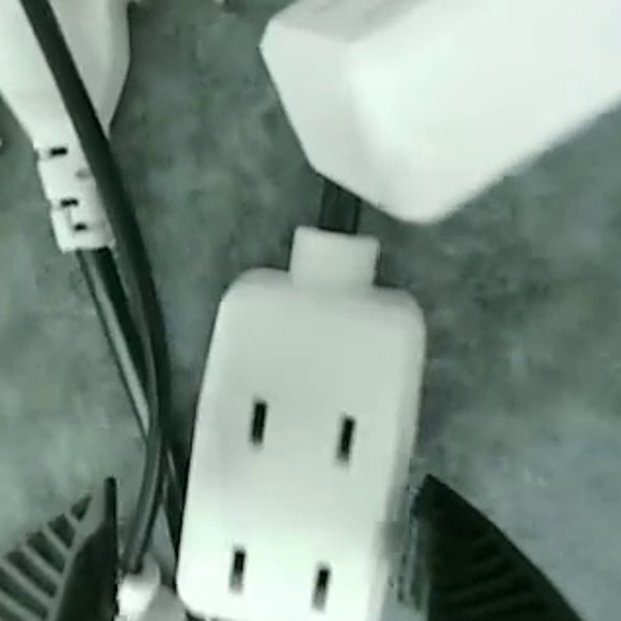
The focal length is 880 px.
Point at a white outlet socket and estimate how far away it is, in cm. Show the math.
Pixel: (300, 463)
Edges: (194, 429), (415, 434)
Apparent size = √((415 - 194)² + (434 - 429)²) = 221 px
Actual size ≈ 3.0 cm
Depth = focal length × actual size / apparent size = 880 × 3.0 / 221 = 11.9 cm
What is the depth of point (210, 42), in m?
0.128
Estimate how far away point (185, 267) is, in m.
0.137
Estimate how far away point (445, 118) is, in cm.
8.7
